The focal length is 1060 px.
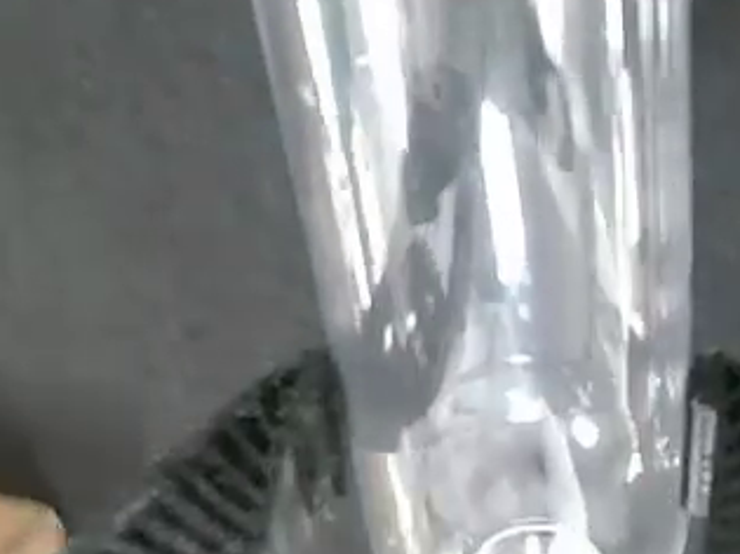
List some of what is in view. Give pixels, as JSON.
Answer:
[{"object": "bottle", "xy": [482, 170]}]

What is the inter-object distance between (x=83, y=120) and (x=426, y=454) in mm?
109

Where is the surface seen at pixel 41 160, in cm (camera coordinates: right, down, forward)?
(-6.1, -2.2, 20.6)

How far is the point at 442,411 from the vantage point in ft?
0.38

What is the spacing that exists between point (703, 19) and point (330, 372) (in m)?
0.07

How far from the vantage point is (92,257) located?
0.21 meters

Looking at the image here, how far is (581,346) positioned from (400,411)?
22mm

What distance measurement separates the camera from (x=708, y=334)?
0.17 metres

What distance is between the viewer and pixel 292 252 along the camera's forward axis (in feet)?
0.63

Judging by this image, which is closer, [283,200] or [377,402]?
[377,402]

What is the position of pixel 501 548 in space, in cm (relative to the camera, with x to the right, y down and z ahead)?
(1.5, 3.1, 12.1)

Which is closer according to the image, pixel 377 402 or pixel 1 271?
pixel 377 402

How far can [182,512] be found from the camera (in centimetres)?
10.6

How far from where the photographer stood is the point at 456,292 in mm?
110

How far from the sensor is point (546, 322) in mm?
110

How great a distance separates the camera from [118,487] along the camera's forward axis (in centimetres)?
23.6

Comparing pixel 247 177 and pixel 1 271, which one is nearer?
pixel 247 177

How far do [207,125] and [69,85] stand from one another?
0.091 ft
